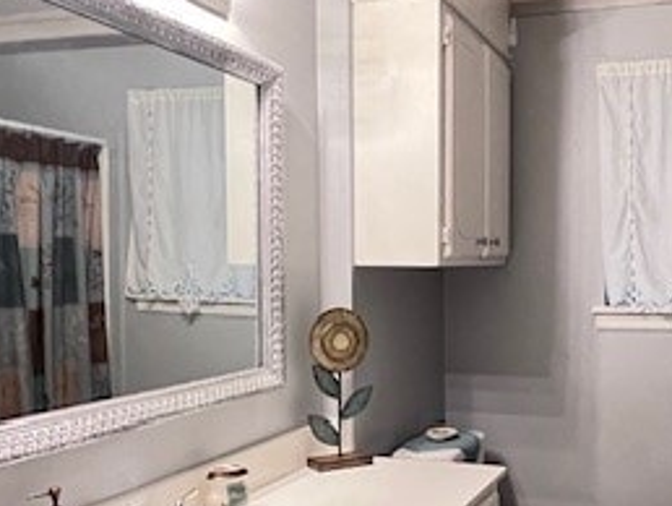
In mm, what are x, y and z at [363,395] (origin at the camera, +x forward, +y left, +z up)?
(2159, -85, -395)

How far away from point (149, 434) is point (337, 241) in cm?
80

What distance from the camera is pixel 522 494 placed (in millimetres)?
2786

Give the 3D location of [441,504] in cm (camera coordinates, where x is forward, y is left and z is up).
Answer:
(173, -24, -57)

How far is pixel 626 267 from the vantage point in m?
2.63

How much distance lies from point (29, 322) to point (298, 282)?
2.74ft

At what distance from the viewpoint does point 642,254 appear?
260 cm

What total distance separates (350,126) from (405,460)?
947 mm

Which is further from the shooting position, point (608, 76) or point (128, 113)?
point (608, 76)

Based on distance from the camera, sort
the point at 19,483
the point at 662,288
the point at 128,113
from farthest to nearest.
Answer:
the point at 662,288, the point at 128,113, the point at 19,483

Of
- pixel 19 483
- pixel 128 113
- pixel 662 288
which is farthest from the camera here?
pixel 662 288

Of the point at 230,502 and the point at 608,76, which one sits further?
the point at 608,76

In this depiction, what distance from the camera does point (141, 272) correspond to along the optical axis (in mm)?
1704

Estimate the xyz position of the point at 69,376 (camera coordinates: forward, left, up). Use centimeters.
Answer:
(153, 47, -23)

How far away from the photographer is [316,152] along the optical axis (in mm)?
2271

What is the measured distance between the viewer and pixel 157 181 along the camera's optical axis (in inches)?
69.0

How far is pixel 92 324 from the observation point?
1581 millimetres

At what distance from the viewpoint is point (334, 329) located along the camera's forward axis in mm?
2133

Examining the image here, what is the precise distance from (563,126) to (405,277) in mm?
815

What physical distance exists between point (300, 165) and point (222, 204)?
13.8 inches

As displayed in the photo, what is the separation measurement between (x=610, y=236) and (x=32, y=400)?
1.94m

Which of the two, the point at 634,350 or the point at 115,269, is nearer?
the point at 115,269

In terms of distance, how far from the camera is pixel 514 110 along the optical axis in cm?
285
